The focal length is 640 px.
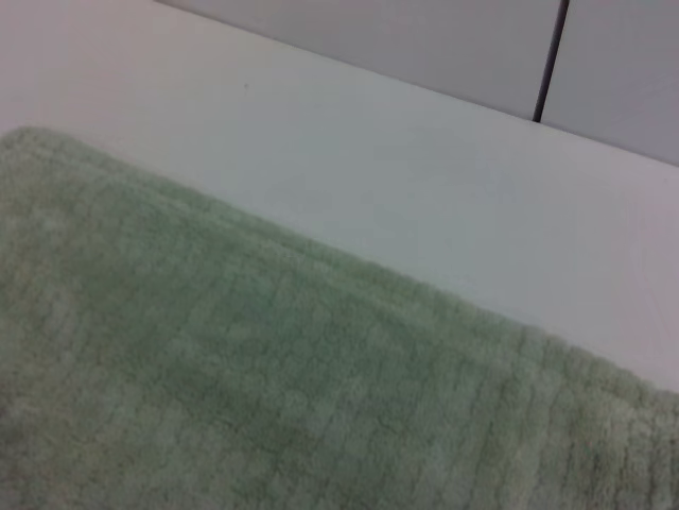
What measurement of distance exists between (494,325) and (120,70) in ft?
0.824

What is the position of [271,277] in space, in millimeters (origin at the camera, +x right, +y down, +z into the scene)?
(-31, 9, 265)

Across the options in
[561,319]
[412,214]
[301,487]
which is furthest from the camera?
[412,214]

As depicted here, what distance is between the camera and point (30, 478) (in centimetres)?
22.0

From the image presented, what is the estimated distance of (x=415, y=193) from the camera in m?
0.296

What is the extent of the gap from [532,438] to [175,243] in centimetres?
16.3

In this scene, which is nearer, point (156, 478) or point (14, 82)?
point (156, 478)

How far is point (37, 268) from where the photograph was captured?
0.897ft

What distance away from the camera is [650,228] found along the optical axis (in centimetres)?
27.8

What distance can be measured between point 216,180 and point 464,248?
0.121m

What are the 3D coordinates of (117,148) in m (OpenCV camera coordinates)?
(-0.114, -0.054, 0.321)

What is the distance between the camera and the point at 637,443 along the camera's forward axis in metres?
0.215

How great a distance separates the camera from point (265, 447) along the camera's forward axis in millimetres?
223

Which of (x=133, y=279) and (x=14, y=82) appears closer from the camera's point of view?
(x=133, y=279)

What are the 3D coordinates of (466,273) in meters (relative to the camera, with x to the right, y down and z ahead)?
(0.050, 0.007, 0.267)

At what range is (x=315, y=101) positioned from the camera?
33.9 cm

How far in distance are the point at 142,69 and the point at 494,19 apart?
7.58 inches

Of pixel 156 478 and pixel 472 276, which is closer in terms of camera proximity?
pixel 156 478

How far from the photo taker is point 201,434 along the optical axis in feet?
0.746

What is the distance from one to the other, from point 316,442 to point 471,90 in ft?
0.646

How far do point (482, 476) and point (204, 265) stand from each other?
138 millimetres

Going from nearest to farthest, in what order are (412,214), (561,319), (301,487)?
(301,487) → (561,319) → (412,214)

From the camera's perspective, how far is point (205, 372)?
0.242 m
